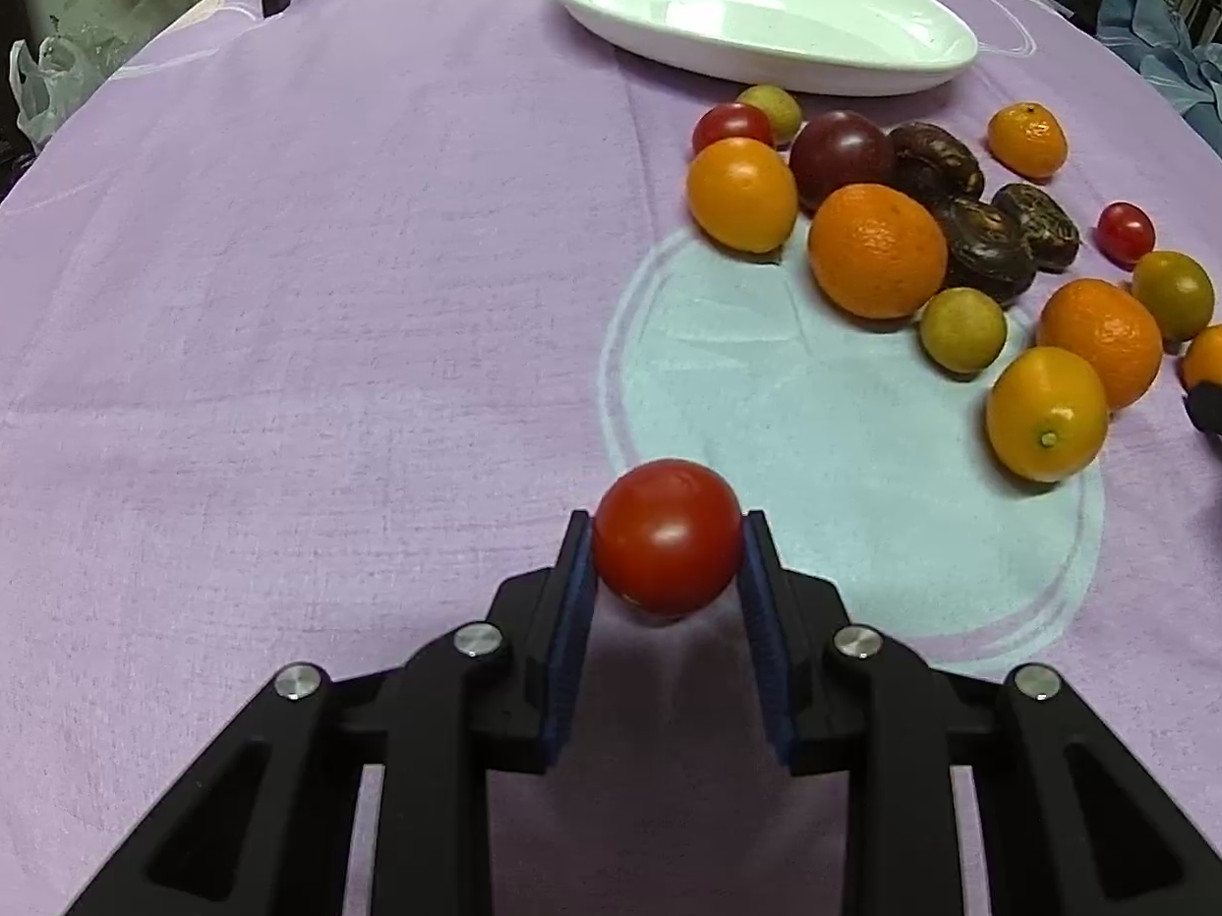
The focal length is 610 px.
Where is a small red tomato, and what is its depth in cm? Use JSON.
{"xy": [667, 528], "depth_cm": 10.4}
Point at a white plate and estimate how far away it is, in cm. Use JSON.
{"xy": [732, 9], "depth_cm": 33.0}
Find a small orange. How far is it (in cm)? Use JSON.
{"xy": [1027, 137], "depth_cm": 23.8}
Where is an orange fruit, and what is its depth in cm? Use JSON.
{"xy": [874, 248], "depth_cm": 16.2}
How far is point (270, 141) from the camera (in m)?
0.22
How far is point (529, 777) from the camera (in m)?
0.10
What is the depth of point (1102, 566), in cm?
13.3
